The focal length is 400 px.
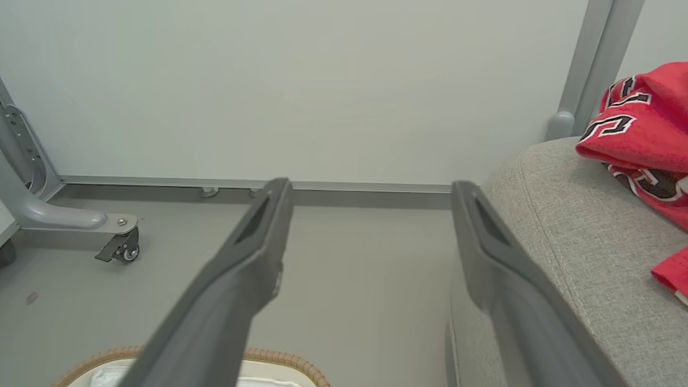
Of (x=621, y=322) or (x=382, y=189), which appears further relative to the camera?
(x=382, y=189)

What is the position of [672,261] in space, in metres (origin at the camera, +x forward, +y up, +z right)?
(0.230, -0.041, 0.196)

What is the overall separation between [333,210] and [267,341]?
0.292 meters

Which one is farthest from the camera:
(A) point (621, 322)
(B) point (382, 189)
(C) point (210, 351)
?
(B) point (382, 189)

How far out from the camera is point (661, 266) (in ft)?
0.761

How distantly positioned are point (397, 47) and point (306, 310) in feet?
1.410

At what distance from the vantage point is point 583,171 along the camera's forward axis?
33.1 cm

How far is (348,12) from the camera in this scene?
55.9 cm

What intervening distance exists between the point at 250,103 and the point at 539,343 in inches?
25.83

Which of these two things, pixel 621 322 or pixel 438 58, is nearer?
pixel 621 322

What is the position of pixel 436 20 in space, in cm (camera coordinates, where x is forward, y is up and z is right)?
(55.5, 25.1, 13.5)

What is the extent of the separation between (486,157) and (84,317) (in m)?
0.716

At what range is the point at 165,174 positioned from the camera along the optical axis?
78.8 cm

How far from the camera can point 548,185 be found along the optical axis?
33.4cm

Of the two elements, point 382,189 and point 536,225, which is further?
point 382,189

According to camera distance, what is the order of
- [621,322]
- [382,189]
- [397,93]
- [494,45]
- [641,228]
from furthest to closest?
[382,189] → [397,93] → [494,45] → [641,228] → [621,322]

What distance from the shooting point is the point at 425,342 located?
0.586 meters

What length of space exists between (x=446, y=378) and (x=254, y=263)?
541 millimetres

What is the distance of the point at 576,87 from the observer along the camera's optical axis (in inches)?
23.47

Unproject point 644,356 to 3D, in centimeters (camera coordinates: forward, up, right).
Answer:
(21.4, -8.9, 16.3)

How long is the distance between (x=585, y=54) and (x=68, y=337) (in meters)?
0.892

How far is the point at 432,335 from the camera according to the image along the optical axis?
595mm

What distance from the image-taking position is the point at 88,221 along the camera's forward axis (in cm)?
70.4
